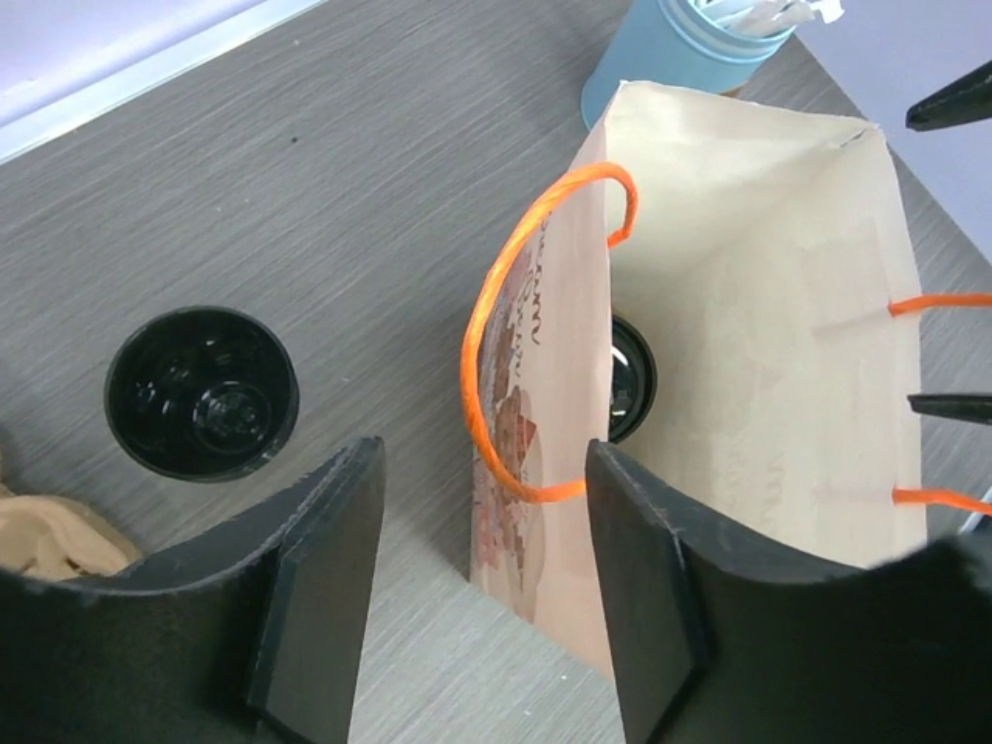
Suppose I flip the picture like a mirror. Where does the light-blue cup at [667, 42] land relative to the black coffee cup at [202, 399]: right or left?
left
If the light-blue cup at [667, 42] is struck on the side facing away from the black coffee cup at [202, 399], which way does it get knocked from the camera's view, left or right?
left
